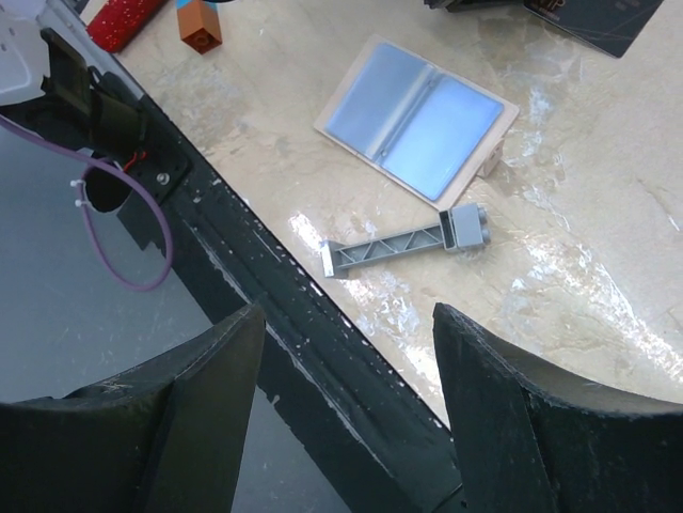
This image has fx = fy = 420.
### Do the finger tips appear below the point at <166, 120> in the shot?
Yes.

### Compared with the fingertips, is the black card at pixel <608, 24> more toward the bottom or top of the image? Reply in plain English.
The black card at pixel <608, 24> is nearer the top of the image than the fingertips.

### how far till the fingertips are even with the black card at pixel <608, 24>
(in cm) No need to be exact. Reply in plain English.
To be level with the black card at pixel <608, 24>, the gripper must still advance 26 centimetres.

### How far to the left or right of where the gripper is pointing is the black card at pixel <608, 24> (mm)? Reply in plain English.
To be in line with the black card at pixel <608, 24>, the fingertips should slide 198 millimetres to the right.

